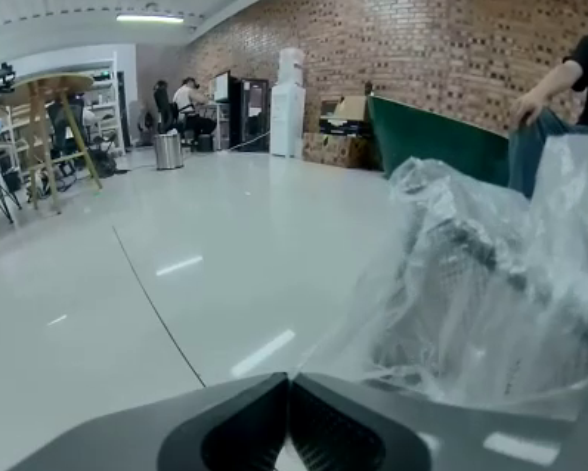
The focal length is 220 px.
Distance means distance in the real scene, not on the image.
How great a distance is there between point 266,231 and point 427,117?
1.425 m

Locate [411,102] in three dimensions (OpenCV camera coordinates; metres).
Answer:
(1.121, -1.317, 1.919)

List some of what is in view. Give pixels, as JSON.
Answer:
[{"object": "film", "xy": [520, 293]}]

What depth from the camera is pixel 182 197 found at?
1.042 m

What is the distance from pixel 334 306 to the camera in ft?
1.343

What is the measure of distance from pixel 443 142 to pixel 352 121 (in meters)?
0.926

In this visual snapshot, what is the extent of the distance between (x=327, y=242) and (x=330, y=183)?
33.97 inches

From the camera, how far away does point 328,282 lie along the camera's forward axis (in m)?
0.480

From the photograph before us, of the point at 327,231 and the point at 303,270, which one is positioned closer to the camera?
the point at 303,270

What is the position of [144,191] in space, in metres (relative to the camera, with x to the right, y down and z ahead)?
(-0.866, -0.281, 1.165)

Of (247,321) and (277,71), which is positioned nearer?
(247,321)

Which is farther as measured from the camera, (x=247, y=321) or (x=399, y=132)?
(x=399, y=132)

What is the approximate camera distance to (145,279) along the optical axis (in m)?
0.446

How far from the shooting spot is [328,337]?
337 mm

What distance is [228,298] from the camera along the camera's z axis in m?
0.411

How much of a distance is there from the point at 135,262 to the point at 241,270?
0.968 feet

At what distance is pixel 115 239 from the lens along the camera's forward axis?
61.8cm

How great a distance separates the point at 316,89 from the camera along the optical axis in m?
2.549
